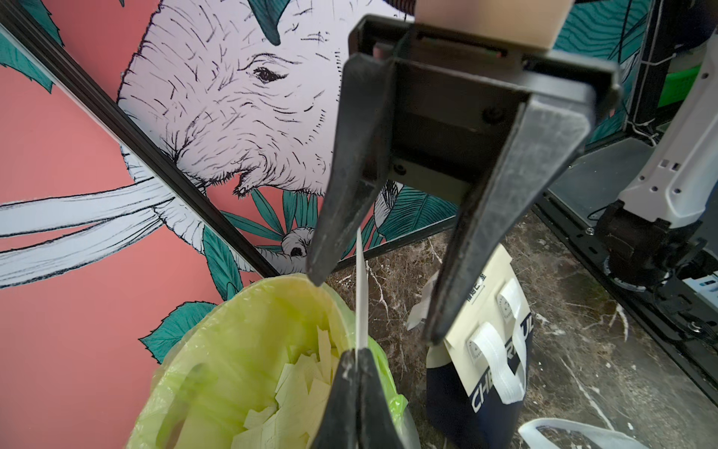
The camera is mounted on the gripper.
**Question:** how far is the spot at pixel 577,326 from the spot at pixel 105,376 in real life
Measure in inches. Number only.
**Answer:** 29.3

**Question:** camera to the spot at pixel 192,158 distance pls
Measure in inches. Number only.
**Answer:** 23.1

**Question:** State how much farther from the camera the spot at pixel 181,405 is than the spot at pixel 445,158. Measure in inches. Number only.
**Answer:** 7.2

